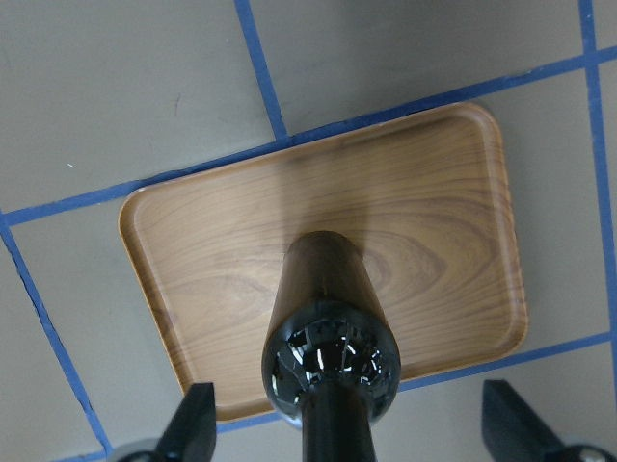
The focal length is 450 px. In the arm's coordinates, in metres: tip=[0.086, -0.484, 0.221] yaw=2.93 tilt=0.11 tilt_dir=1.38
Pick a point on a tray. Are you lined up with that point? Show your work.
Tray: pixel (412, 187)
Going straight down, the gripper lands at: (338, 331)
Gap right in the picture ≈ 0.069 m
Gap up in the picture ≈ 0.046 m
Picture right, in the arm's axes = (cos(yaw), sin(yaw)) = (cos(2.93), sin(2.93)) = (-0.978, 0.210)
Picture up, in the arm's axes = (-sin(yaw), cos(yaw)) = (-0.210, -0.978)
Move = gap right × picture right + gap up × picture up = 0.069 × (-0.978, 0.210) + 0.046 × (-0.210, -0.978) = (-0.077, -0.030) m
New position = tip + move = (0.086, -0.484) + (-0.077, -0.030) = (0.009, -0.514) m
Distance to move = √((-0.077)² + (-0.030)²) = 0.083 m
Lined up (within 0.02 m)? 0.083 ≥ 0.02, so no
